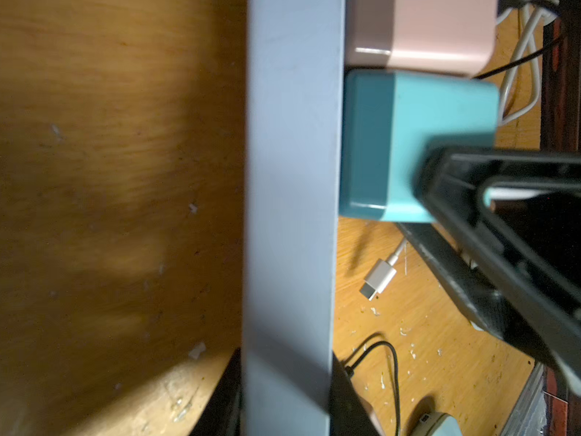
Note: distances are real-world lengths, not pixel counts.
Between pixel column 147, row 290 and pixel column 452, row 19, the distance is 126 mm.
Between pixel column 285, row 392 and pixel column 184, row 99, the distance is 101 mm.
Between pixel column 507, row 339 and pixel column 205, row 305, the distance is 126 mm.
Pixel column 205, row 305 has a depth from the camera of 103 mm.
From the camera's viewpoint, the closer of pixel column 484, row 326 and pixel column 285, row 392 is pixel column 285, row 392.
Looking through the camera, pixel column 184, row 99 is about 94 mm away.
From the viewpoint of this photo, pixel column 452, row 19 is 69 mm away.
